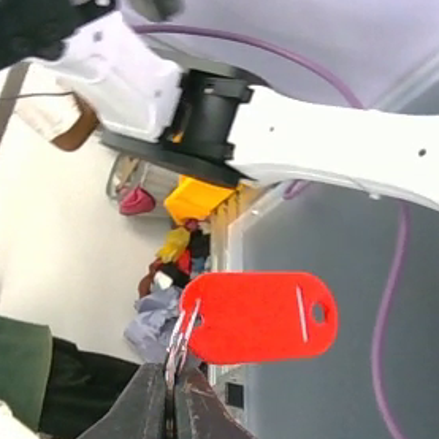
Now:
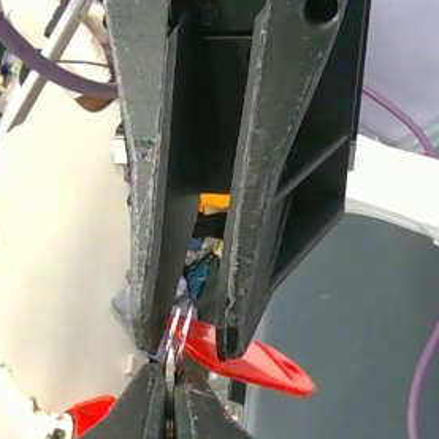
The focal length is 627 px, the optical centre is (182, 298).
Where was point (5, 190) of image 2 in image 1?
[4, 242]
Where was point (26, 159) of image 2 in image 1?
[20, 208]
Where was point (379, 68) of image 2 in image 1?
[316, 50]
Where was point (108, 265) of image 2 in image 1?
[115, 300]
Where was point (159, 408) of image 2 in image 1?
on the gripper
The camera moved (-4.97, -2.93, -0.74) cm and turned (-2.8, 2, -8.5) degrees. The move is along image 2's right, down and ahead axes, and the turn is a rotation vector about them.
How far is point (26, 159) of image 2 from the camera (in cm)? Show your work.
Match in image 1: (20, 208)
Lens distortion: small
Without the rotation = (20, 208) rotated by (2.8, -2, 8.5) degrees = (13, 150)
Shift in x = 13 - 26 = -13 px
Pixels from centre = 13 - 182 = -169 px
Depth = (focal length · move right - pixels from centre · move ahead) / shift = (627 · (-4.97) - (-169) · (-0.74)) / (-13) = (-3116.19 - 125.06) / (-13) = -3241.25 / (-13) = 249.3 cm
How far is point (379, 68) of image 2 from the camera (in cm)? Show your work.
Match in image 1: (316, 50)
Lens distortion: small
Without the rotation = (316, 50) rotated by (2.8, -2, 8.5) degrees = (334, 37)
Shift in x = 334 - 379 = -45 px
Pixels from centre = 334 - 182 = 152 px
Depth = (focal length · move right - pixels from centre · move ahead) / shift = (627 · (-4.97) - 152 · (-0.74)) / (-45) = (-3116.19 - (-112.48)) / (-45) = -3003.71 / (-45) = 66.7 cm
